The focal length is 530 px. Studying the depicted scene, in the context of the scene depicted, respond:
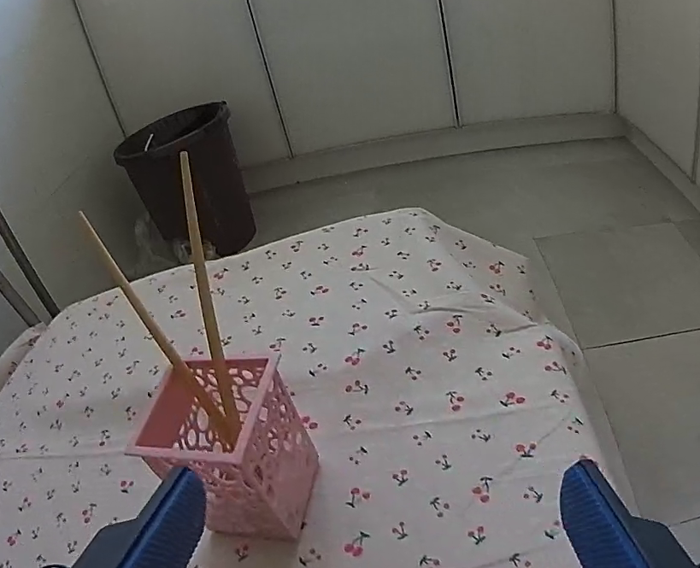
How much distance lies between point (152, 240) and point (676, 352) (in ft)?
3.29

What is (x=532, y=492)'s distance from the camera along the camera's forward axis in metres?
0.29

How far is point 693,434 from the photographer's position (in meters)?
0.55

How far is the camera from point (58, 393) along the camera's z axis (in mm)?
478

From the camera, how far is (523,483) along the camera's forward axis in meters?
0.30

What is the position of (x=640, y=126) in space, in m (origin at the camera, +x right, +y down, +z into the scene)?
(0.648, -0.373, 1.030)

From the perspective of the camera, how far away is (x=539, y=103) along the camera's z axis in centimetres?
115.7

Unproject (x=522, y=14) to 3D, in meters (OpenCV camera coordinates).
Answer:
(0.369, -0.608, 1.020)

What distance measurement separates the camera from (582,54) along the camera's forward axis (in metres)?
1.06

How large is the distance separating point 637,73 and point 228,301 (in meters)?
0.99

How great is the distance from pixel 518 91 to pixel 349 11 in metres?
0.43

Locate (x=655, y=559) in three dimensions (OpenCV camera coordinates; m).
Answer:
(0.053, 0.047, 0.071)

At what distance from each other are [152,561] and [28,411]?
0.50 m

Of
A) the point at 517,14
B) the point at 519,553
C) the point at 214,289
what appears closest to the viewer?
the point at 519,553

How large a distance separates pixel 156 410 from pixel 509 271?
375mm

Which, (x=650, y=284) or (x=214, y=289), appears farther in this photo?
(x=650, y=284)

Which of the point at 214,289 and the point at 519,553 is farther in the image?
the point at 214,289

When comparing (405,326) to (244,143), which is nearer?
(405,326)

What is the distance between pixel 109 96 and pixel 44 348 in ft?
2.71

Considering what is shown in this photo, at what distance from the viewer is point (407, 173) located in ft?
4.12

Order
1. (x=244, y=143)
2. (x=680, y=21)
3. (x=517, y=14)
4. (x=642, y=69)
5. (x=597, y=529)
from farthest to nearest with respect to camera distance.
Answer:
(x=244, y=143) → (x=517, y=14) → (x=642, y=69) → (x=680, y=21) → (x=597, y=529)

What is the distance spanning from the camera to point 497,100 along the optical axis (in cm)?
116.0

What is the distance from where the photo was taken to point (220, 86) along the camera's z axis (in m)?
1.15
